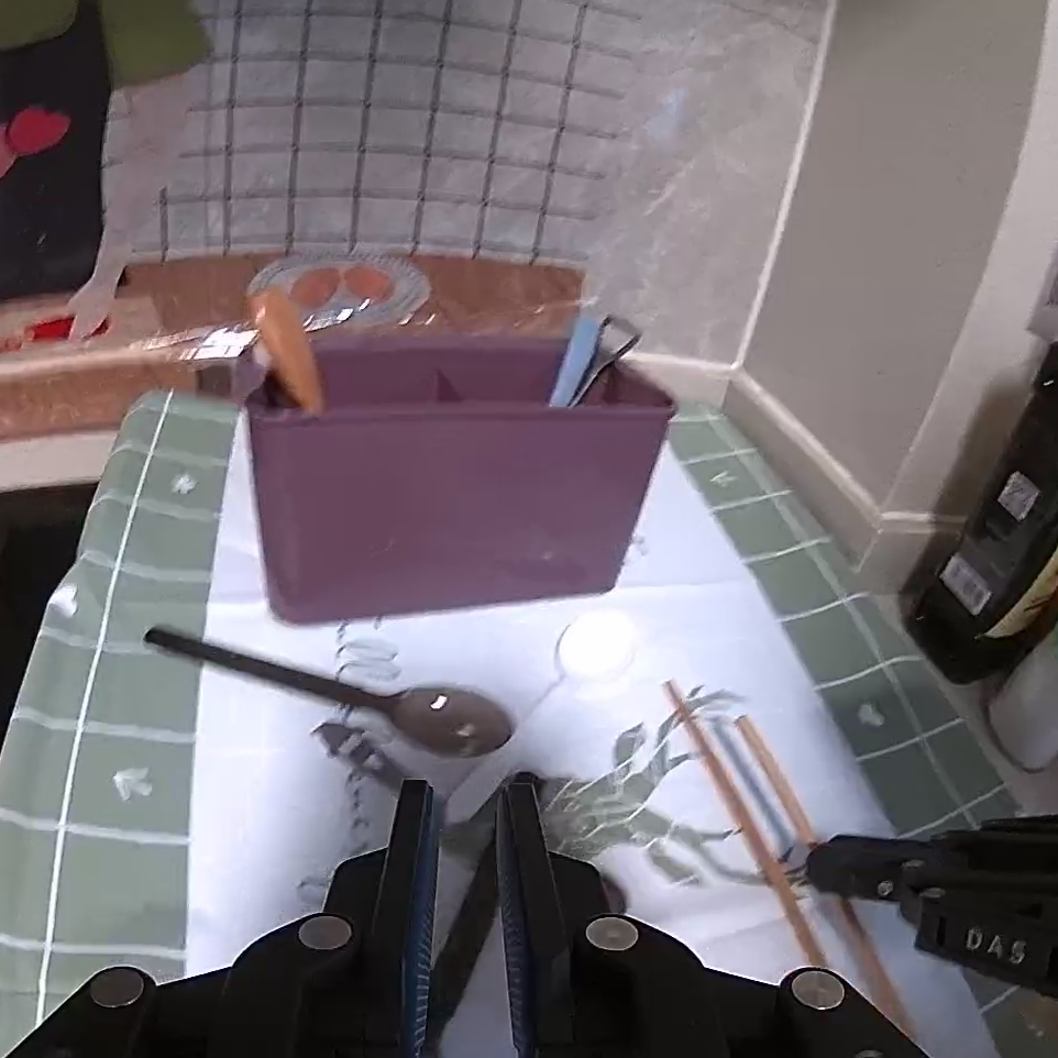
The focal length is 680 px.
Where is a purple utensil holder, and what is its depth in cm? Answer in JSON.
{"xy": [438, 486], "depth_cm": 27.5}
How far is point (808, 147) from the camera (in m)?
0.354
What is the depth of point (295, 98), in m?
0.303
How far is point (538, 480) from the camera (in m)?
0.286
